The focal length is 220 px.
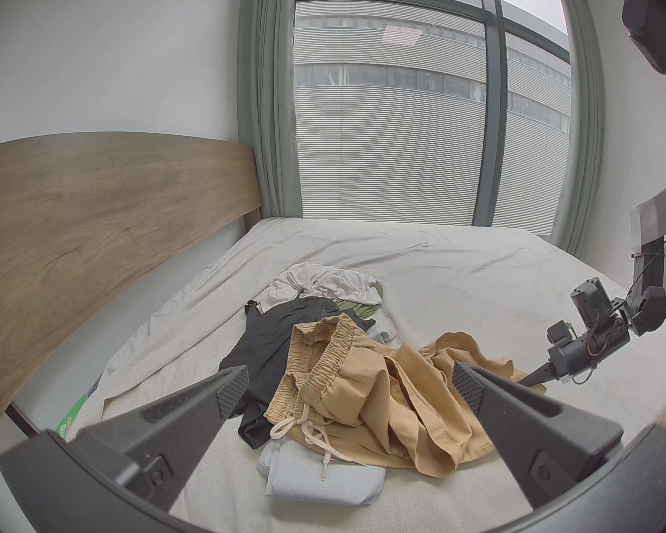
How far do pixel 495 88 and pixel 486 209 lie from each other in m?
0.878

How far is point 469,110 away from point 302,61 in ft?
3.910

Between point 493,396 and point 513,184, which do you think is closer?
point 493,396

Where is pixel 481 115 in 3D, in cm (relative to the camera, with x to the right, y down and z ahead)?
(105.7, -108.3, 116.3)

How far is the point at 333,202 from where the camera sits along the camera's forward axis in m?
1.458

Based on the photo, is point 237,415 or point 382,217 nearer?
point 237,415

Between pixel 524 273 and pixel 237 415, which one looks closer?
pixel 237 415

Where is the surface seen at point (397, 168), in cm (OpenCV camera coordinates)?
(42.8, -65.6, 136.0)

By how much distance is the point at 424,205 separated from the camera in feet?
4.770

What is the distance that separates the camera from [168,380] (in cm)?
33.6

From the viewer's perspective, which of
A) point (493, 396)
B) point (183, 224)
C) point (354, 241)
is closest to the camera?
point (493, 396)

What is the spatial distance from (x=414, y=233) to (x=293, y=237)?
64.7 cm

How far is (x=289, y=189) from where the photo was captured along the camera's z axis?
1.321 m

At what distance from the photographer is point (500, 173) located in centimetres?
120.7

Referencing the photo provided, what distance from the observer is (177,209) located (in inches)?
24.91

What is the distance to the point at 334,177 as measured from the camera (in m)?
1.394

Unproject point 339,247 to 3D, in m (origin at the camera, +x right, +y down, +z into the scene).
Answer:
(0.030, -0.082, 0.936)

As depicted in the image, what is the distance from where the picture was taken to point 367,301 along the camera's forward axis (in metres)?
0.571

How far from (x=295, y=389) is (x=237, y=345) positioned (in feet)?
0.503

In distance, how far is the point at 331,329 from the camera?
1.197 feet

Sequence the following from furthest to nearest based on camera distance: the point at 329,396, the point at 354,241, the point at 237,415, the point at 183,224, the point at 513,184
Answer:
the point at 513,184 → the point at 354,241 → the point at 183,224 → the point at 237,415 → the point at 329,396

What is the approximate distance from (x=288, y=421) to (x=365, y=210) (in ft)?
4.545

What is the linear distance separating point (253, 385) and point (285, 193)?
3.992 ft
